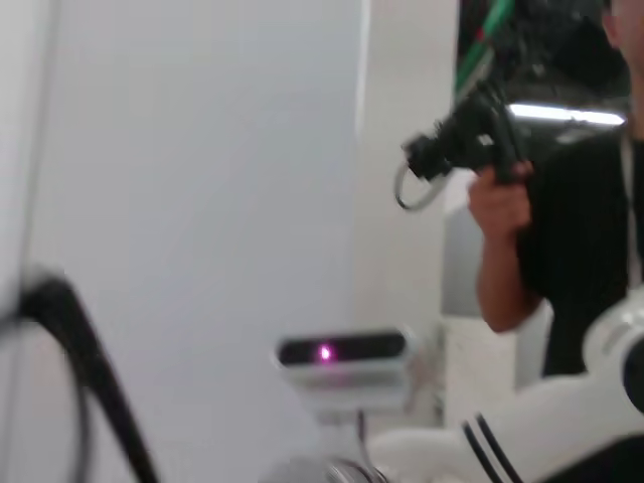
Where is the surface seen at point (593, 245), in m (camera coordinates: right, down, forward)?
(0.327, 0.001, 0.729)

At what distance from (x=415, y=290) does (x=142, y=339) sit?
3.038 ft

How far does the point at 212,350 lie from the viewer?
700 millimetres

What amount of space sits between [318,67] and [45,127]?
0.337 metres

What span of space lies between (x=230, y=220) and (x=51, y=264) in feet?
0.705

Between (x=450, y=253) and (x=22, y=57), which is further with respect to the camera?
(x=450, y=253)

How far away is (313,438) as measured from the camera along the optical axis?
26.74 inches

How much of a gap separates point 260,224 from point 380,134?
95.8 cm

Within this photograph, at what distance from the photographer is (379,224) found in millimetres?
1541

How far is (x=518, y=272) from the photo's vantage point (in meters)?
0.823

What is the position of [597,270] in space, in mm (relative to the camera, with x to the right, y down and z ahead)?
(330, 30, 724)

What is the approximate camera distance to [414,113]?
1624mm

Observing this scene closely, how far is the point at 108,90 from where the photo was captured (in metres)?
0.753

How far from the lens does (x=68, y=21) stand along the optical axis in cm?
77.0

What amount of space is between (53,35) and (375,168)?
94.4cm

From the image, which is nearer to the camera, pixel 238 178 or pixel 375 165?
pixel 238 178

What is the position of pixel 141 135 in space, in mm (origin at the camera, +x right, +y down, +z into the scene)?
(-209, -131, 741)

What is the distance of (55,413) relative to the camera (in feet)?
2.293

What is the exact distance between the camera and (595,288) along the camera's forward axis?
2.376ft

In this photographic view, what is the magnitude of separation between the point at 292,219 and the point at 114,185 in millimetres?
218
